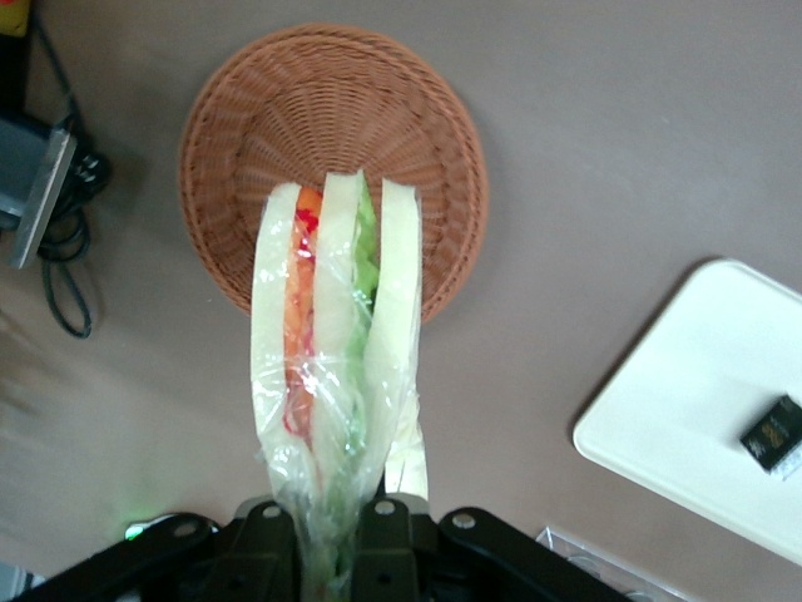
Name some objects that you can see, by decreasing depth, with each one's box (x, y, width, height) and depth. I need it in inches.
white plastic tray: [574, 260, 228, 304]; 21.4 in
small black box: [741, 395, 61, 84]; 20.1 in
brown wicker basket: [180, 24, 307, 297]; 18.3 in

